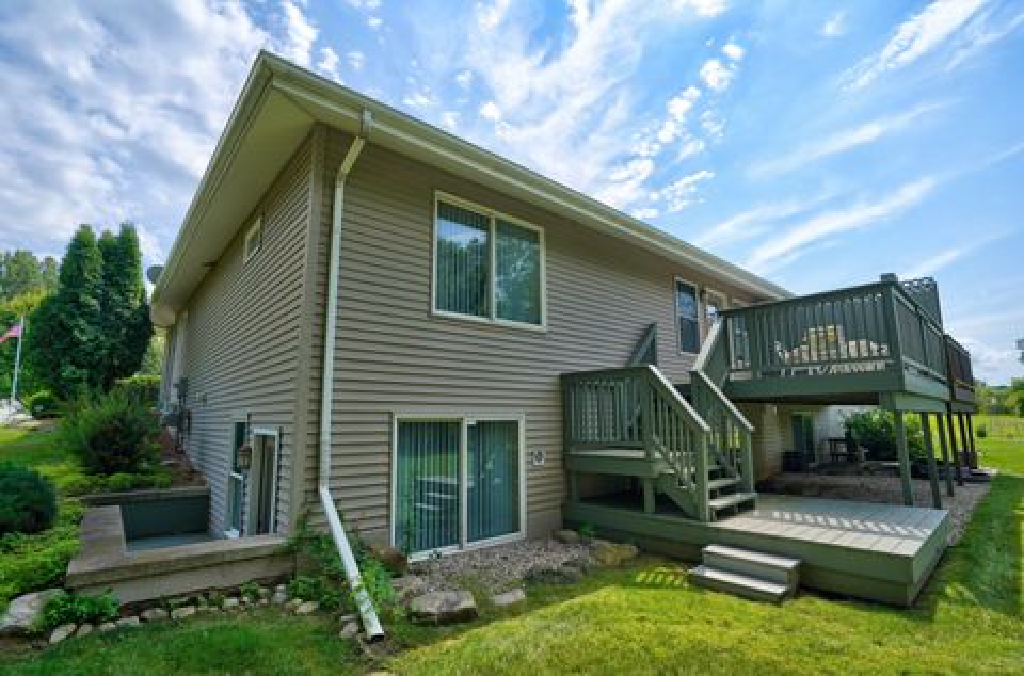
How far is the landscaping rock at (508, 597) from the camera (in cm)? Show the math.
Endpoints: (492, 603), (526, 593)
Physical size ≈ 29.8 cm
Size in the image = √((526 - 492)² + (603 - 593)²) = 35 px
Focal length ≈ 470 px
Depth = focal length · physical size / size in the image = 470 · 29.8 / 35 = 400.2 cm
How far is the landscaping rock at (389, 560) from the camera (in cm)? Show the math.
Endpoints: (370, 545), (402, 574)
Physical size ≈ 41.1 cm
Size in the image = √((402 - 370)² + (574 - 545)²) = 43 px
Depth = focal length · physical size / size in the image = 470 · 41.1 / 43 = 449.2 cm
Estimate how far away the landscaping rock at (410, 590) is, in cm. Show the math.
Endpoints: (394, 595), (428, 584)
Physical size ≈ 30.3 cm
Size in the image = √((428 - 394)² + (595 - 584)²) = 36 px
Depth = focal length · physical size / size in the image = 470 · 30.3 / 36 = 395.6 cm
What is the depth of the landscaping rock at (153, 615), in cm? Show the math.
Endpoints: (139, 616), (168, 612)
Physical size ≈ 21.4 cm
Size in the image = √((168 - 139)² + (616 - 612)²) = 29 px
Depth = focal length · physical size / size in the image = 470 · 21.4 / 29 = 346.8 cm
